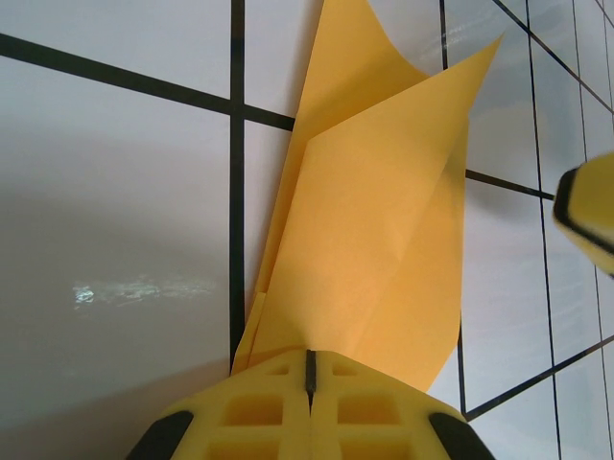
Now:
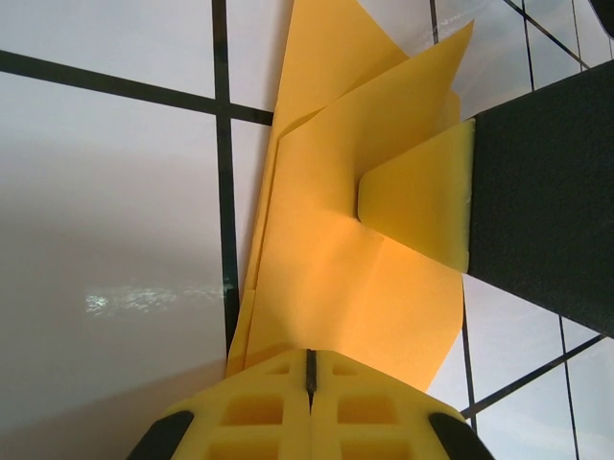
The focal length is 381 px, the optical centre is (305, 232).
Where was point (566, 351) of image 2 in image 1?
[555, 364]
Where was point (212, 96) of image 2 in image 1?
[227, 96]
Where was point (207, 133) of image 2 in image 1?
[220, 133]
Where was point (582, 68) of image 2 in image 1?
[581, 87]
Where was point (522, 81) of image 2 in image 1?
[523, 97]
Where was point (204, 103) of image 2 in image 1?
[218, 103]
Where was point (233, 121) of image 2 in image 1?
[247, 122]
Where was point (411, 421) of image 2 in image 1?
on the gripper
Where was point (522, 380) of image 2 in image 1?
[512, 391]
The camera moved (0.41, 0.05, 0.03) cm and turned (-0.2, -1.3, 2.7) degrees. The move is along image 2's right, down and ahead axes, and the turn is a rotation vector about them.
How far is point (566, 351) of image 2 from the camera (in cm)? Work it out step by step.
Match in image 1: (555, 364)
Lens distortion: small
With the camera's turn undone = (555, 364) rotated by (0.2, 1.3, -2.7) degrees = (573, 352)
Disparity in x = 573 − 566 = 7 px, too small to triangulate
Depth ≈ 21.0 cm
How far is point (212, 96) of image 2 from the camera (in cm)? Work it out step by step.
Match in image 1: (227, 96)
Lens distortion: small
With the camera's turn undone = (227, 96) rotated by (0.2, 1.3, -2.7) degrees = (230, 99)
Disparity in x = 230 − 212 = 18 px
Pixels from centre = 230 − 305 = -75 px
Depth = (focal length × move right − pixels from centre × move ahead) ÷ disparity = (381 × 0.41 − (-75) × 0.03) ÷ 18 = (156.21 − (-2.25)) ÷ 18 = 158.46 ÷ 18 = 8.8 cm
